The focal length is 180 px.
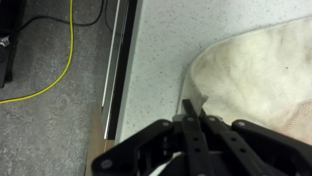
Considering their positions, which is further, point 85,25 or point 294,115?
point 85,25

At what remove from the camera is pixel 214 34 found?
209 millimetres

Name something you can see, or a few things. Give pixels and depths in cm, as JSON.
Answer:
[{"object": "towel", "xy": [258, 71], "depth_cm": 23.5}]

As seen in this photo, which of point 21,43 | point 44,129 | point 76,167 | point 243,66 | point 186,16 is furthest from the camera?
point 76,167

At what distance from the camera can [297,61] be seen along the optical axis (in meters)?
0.249

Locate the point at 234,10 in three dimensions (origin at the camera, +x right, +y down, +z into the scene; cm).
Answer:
(9.3, -9.2, 21.3)

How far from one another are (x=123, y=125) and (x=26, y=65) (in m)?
0.963

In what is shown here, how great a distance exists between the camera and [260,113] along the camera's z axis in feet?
0.803

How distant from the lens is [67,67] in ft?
3.151

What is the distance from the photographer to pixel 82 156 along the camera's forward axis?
1.060m

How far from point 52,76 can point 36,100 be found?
0.150m

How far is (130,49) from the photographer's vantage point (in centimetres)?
18.7

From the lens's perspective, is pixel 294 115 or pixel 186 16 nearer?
pixel 186 16

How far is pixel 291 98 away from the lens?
25.5cm

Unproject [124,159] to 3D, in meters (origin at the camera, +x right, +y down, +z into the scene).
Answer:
(-0.016, 0.036, 0.089)

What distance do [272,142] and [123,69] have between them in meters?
0.146

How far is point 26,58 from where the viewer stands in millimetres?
900

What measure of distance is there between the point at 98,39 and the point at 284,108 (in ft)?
3.051
